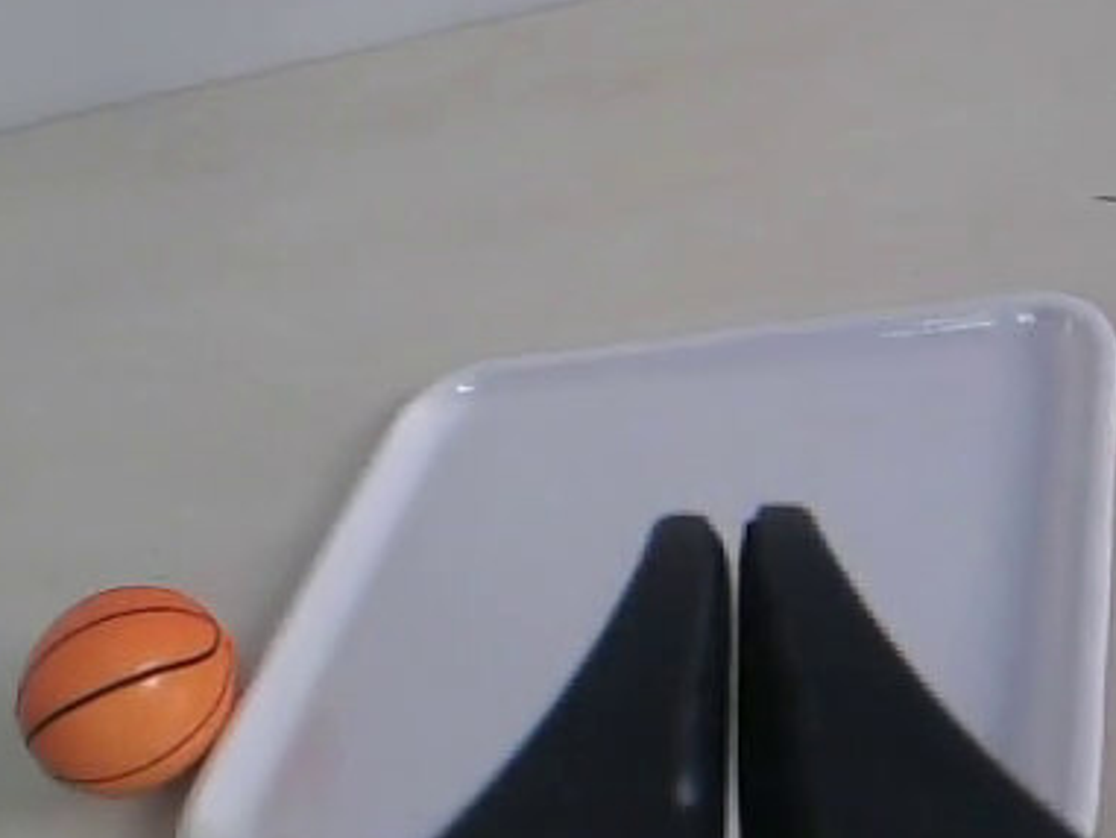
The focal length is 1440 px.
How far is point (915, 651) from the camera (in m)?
0.369
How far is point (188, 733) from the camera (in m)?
0.423
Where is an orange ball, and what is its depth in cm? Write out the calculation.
Location: (127, 690)
Endpoints: (41, 639), (214, 743)
Span in pixels = sqrt((214 - 41)**2 + (743 - 639)**2) = 202 px
Actual span ~ 5.8 cm
Depth = focal length * actual span / span in pixels = 1440 * 5.8 / 202 = 41.3 cm
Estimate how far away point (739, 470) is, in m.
0.445
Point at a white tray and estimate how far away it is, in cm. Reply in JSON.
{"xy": [1085, 558], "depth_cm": 36.5}
